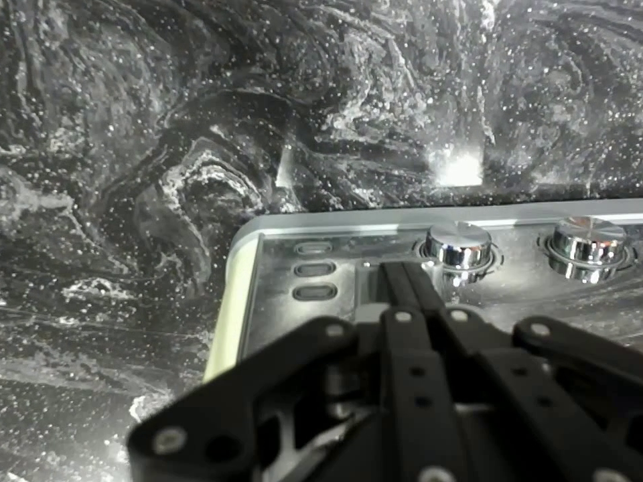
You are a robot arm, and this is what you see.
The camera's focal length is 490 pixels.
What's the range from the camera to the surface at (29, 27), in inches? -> About 8.9 inches.
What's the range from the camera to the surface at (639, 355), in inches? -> About 4.4 inches.
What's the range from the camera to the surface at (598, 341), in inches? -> About 4.6 inches.
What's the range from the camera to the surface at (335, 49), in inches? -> About 9.2 inches.
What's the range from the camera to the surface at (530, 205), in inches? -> About 10.0 inches.
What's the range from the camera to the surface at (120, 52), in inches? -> About 9.1 inches.
